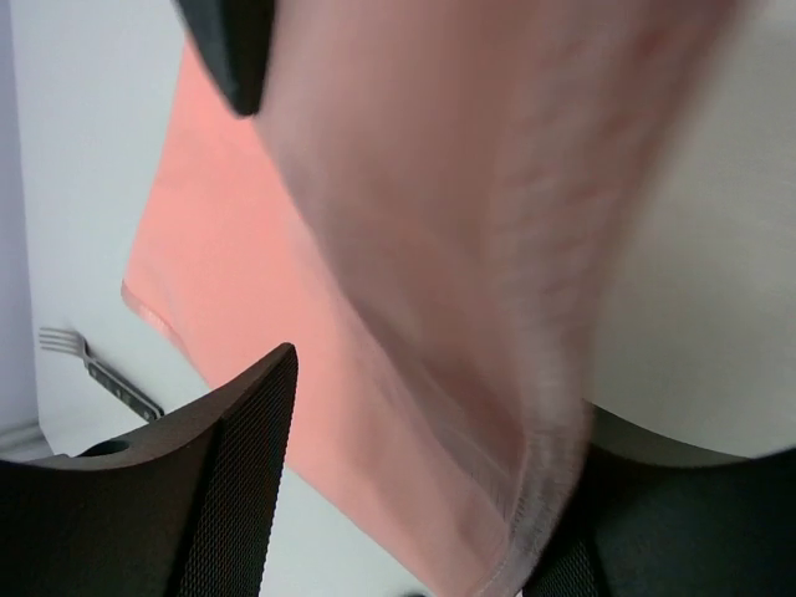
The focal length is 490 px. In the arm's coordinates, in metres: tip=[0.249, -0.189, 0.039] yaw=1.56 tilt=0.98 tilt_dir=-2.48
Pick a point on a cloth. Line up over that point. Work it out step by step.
Cloth: pixel (479, 273)
Spot straight below the gripper: (439, 344)
Error right in the picture: about 0.017 m
Error up in the picture: about 0.026 m
Picture right, in the arm's axes = (cos(yaw), sin(yaw)) = (cos(1.56), sin(1.56)) = (0.011, 1.000)
Picture up, in the arm's axes = (-sin(yaw), cos(yaw)) = (-1.000, 0.011)
Move = error right * picture right + error up * picture up = 0.017 * (0.011, 1.000) + 0.026 * (-1.000, 0.011) = (-0.026, 0.017) m
New position = tip + move = (0.249, -0.189) + (-0.026, 0.017) = (0.223, -0.172) m
Length of the move = sqrt((-0.026)^2 + 0.017^2) = 0.031 m
Already lined up (within 0.02 m)? 0.031 >= 0.02, so no
